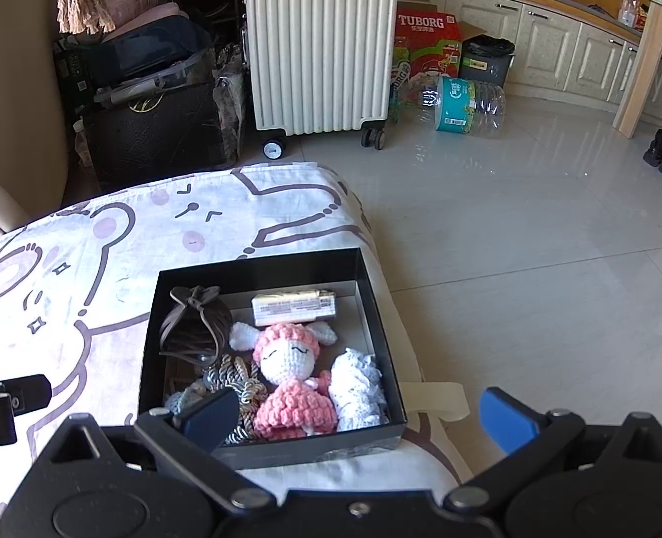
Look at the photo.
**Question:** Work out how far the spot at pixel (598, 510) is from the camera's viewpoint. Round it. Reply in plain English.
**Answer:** About 4 cm from the camera.

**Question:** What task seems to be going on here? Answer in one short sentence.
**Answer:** The gripper seems to be packing or sorting small items in an open box.

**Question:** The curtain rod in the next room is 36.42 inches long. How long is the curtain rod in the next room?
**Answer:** 36.42 inches

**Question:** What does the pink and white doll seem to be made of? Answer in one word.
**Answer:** Yarn

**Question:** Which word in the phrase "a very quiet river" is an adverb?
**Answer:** The word "very"

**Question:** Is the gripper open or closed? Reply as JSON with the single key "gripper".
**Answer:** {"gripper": "open"}

